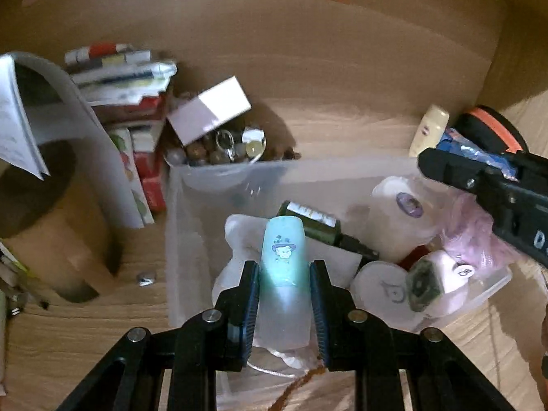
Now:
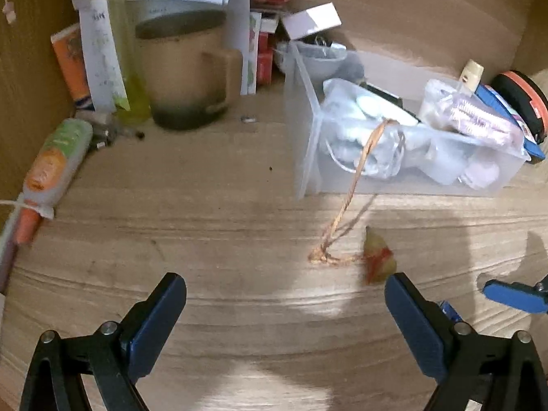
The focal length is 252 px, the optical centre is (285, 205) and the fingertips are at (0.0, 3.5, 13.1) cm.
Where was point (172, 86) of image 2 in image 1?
[45, 272]
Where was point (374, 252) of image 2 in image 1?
out of view
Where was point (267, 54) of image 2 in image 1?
[152, 178]
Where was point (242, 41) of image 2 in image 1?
[115, 170]
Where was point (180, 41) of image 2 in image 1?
[23, 238]
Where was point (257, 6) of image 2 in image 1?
[119, 120]
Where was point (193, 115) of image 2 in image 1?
[81, 294]
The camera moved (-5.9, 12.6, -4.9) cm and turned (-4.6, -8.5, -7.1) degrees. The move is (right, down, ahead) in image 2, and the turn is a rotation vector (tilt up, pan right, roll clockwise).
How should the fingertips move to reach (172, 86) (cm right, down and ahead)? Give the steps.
Same point in image 1: (45, 272)
Lens distortion: too large to triangulate
Depth by eye ≈ 19.2 cm
Right of the camera ≈ -10.2 cm
Down from the camera ≈ -10.7 cm
From the fingertips = (right, down, depth) − fingertips = (-10.2, -10.7, 19.2) − (0.0, 3.5, 13.1) = (-10.2, -14.2, 6.1) cm
Between the fingers? no
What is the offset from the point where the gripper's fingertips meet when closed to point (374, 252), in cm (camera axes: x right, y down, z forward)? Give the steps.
Same point in image 1: out of view, so can't triangulate
Depth by eye ≈ 15.9 cm
Right of the camera ≈ 5.9 cm
Down from the camera ≈ 3.2 cm
From the fingertips = (right, down, depth) − fingertips = (5.9, 3.2, 15.9) − (0.0, 3.5, 13.1) = (5.9, -0.3, 2.8) cm
Between the fingers? no
